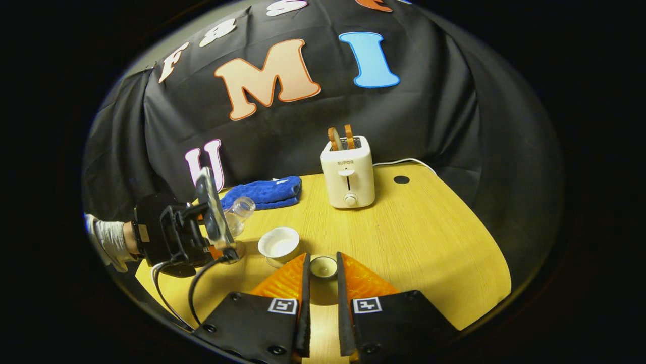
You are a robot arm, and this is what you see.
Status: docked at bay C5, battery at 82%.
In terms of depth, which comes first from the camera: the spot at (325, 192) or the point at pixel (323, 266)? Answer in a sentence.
The point at pixel (323, 266) is closer.
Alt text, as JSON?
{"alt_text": "A white toaster holding bread on a wooden table, with a blue cloth, small containers and two grippers in front of a black curtain with colourful letters."}
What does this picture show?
A fisheye view of a wooden table with a toaster, a blue cloth and small containers, with grippers reaching in and letters on a black curtain behind.
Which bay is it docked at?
It is docked at bay C5.
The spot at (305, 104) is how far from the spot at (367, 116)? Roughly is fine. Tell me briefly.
24 centimetres
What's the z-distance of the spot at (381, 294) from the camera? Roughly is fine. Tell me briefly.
Looks like 7 centimetres.
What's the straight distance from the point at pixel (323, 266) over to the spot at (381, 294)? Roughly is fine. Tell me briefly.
Best guess: 6 centimetres.
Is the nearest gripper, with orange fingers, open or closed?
It is open.
